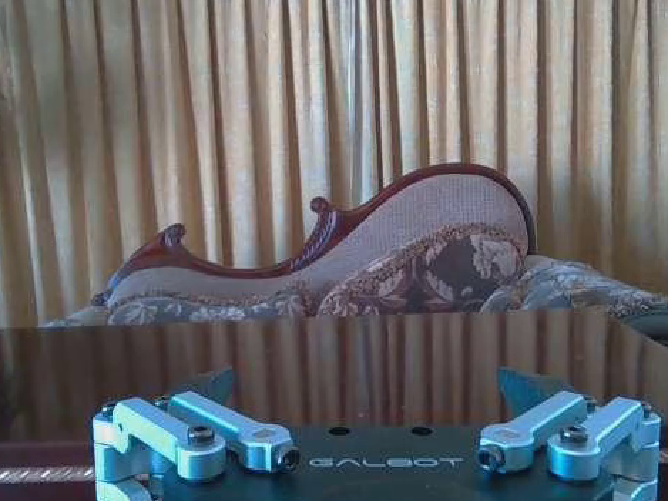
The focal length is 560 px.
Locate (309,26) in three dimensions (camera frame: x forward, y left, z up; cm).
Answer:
(255.1, 11.0, 103.0)

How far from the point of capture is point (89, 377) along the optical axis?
0.728 meters

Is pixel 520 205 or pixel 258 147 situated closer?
pixel 520 205

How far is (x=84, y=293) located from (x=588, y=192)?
8.263ft

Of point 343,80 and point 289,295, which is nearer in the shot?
point 289,295

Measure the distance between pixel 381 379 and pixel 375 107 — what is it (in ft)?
6.924

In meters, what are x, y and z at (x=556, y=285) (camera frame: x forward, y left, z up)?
(1.430, -0.574, -0.090)

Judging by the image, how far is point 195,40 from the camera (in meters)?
2.581

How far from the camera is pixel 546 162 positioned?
104.21 inches

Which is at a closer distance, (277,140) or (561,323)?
(561,323)

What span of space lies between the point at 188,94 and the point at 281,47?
0.489 meters

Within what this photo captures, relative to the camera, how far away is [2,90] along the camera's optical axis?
2.624m

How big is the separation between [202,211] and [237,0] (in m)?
0.989

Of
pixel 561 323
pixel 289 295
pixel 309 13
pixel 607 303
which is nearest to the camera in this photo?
pixel 561 323

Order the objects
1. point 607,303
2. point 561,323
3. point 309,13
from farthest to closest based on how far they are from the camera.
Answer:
1. point 309,13
2. point 607,303
3. point 561,323

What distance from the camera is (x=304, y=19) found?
2.555 meters

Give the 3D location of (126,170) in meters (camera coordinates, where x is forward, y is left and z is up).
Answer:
(2.682, 0.997, 0.388)

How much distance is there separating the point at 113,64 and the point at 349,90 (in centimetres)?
111.5

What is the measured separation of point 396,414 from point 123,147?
243.8 centimetres

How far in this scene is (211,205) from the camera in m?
2.676

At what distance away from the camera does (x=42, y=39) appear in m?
2.595

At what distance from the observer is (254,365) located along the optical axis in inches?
29.29

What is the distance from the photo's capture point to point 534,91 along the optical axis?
2.594 metres
